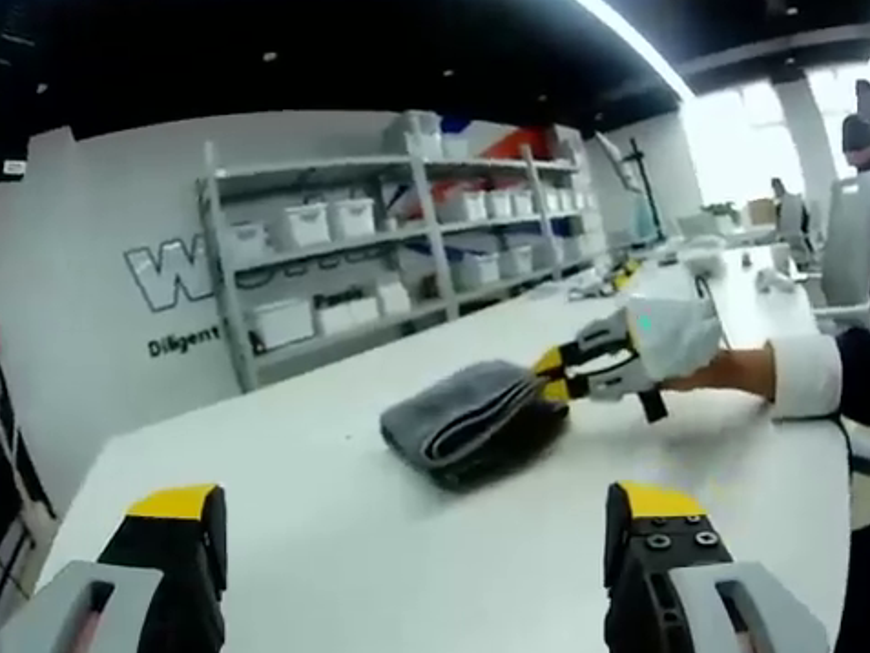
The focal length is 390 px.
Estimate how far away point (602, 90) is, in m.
3.882
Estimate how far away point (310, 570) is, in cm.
26.2
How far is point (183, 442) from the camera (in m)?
0.655
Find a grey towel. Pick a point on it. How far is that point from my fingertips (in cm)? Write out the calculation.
Where the fingertips would meet: at (403, 464), depth ≈ 12.4 cm
Grey towel: at (442, 427), depth ≈ 34.5 cm
Ahead = object depth - fingertip depth = 34.5 - 12.4 = 22.1 cm
Right of the fingertips ≈ 3.2 cm
Down from the fingertips ≈ 5.3 cm
Straight-line distance = √(ahead² + right² + down²) = √(22.1² + 3.2² + 5.3²) = 23.0 cm
